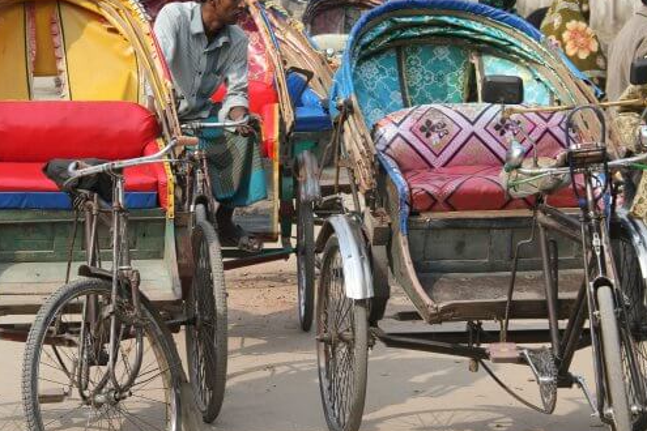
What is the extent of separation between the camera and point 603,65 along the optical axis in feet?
32.4

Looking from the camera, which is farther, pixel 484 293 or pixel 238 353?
pixel 238 353

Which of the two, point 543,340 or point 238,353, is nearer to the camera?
point 543,340

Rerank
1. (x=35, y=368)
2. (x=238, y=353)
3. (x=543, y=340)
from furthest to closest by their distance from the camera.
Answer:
(x=238, y=353), (x=543, y=340), (x=35, y=368)

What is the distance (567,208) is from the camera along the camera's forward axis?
6.72 m

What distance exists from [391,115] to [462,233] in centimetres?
89

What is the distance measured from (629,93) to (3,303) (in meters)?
2.49

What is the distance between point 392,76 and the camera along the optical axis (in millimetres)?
7907

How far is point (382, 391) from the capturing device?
7254 mm

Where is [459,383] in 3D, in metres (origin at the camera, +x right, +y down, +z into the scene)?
(0.61, 0.76, 7.39)

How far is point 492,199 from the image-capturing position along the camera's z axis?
6.61 meters

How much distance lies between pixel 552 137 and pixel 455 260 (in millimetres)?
961

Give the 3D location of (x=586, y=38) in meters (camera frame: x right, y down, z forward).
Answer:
(1.56, -1.05, 9.67)

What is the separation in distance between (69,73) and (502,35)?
220cm

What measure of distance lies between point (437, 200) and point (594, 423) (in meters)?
1.11

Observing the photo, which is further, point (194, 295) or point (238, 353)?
point (238, 353)

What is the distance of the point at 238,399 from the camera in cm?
705

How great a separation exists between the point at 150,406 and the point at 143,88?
6.73 feet

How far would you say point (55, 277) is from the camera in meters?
6.49

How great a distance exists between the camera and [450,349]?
6018 mm

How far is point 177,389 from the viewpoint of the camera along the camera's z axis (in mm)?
5569

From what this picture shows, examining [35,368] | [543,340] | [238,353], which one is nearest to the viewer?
[35,368]

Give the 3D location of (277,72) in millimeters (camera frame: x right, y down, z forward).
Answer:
(-245, -766, 8673)
